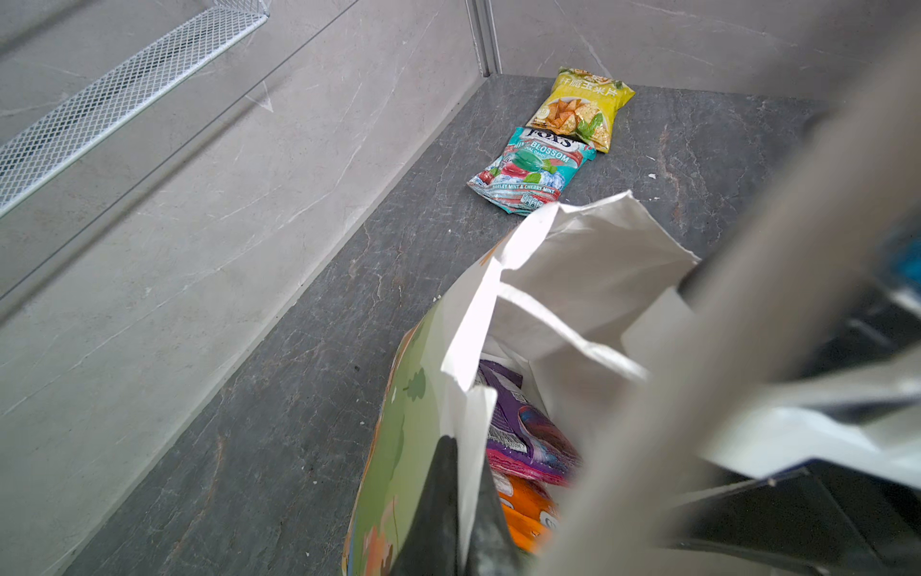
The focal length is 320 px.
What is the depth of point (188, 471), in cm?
40.7
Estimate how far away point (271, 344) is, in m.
0.476
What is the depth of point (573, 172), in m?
0.463
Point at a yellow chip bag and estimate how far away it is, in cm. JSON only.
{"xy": [586, 99], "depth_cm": 48.5}
